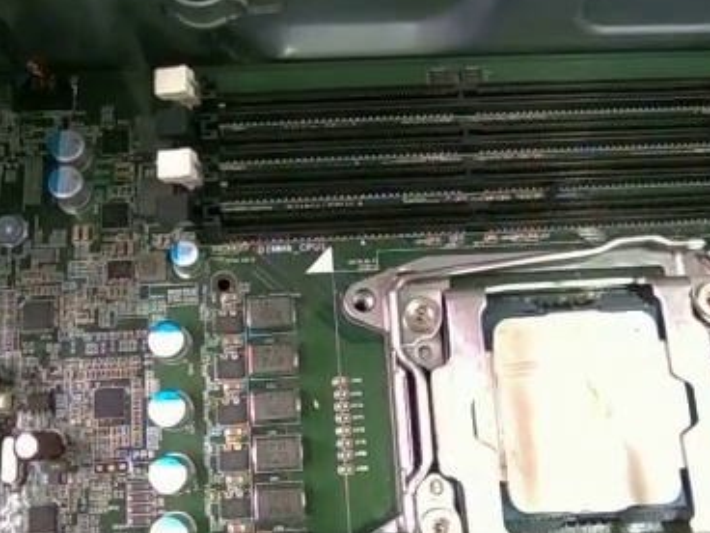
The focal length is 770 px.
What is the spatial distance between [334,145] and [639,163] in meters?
0.075

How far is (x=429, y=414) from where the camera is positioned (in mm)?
171

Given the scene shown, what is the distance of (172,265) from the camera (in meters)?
0.175

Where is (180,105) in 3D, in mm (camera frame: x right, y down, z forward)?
(-40, -37, 175)

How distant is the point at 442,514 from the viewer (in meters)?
0.165

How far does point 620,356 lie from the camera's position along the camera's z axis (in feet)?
0.569

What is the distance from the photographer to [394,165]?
0.186 meters

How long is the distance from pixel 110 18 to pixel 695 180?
145mm

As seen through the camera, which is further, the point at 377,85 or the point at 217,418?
the point at 377,85

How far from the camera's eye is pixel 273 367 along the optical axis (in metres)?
0.168

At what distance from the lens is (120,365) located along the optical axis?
172mm

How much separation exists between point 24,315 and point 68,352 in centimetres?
1.3

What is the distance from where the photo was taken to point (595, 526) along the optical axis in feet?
0.553

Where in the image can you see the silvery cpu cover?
(438, 418)

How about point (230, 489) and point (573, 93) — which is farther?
point (573, 93)

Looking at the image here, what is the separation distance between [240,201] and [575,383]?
3.44 inches

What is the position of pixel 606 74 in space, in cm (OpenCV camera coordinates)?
(6.4, -4.9, 19.8)
